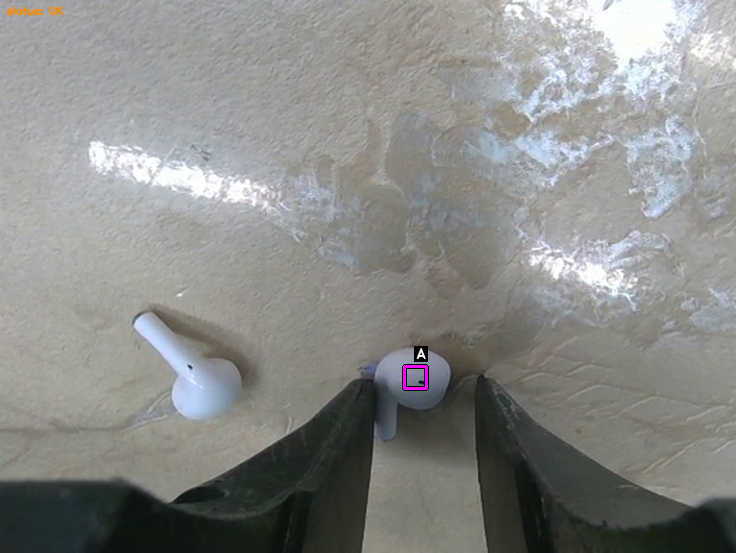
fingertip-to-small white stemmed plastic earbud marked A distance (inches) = 0.3
